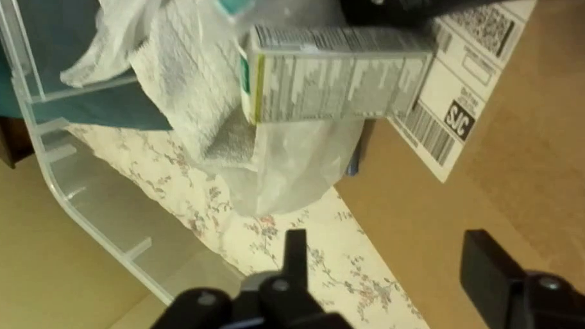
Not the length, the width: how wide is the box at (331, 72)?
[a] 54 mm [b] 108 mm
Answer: a
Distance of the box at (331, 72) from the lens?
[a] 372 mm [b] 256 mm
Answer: b
